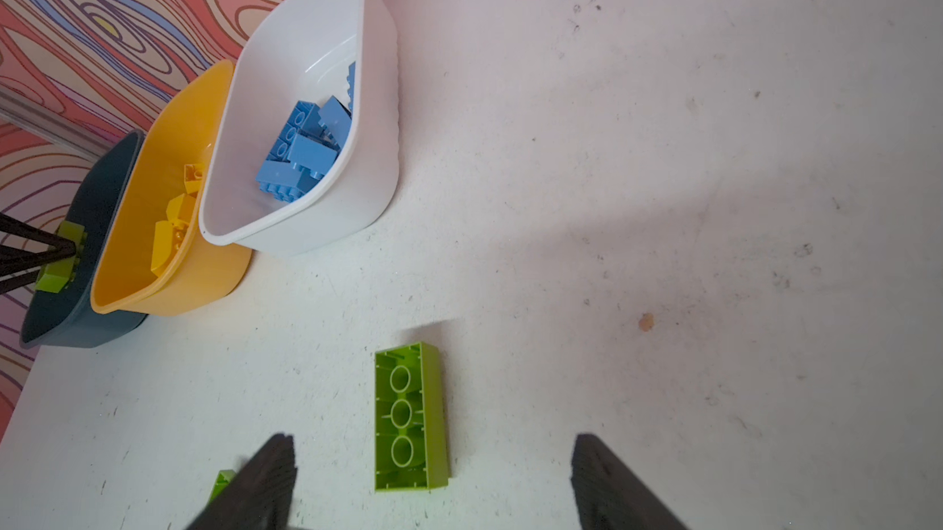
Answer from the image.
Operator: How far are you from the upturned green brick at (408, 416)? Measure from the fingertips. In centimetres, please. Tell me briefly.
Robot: The upturned green brick at (408, 416) is located 11.2 centimetres from the end effector's fingertips.
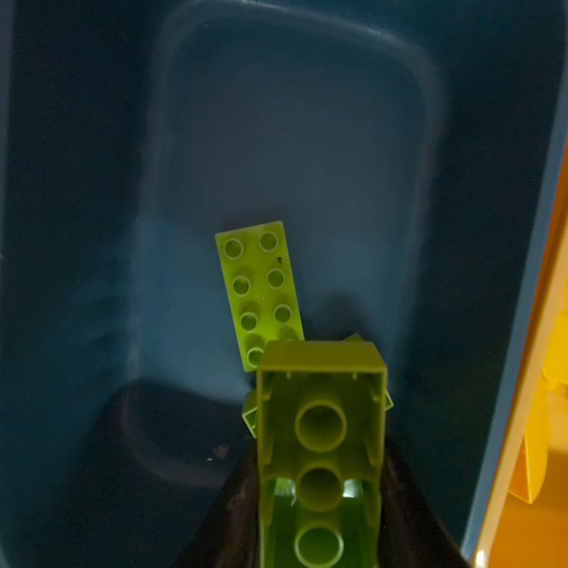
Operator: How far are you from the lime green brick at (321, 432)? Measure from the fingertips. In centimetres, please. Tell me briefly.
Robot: The lime green brick at (321, 432) is located 2.0 centimetres from the end effector's fingertips.
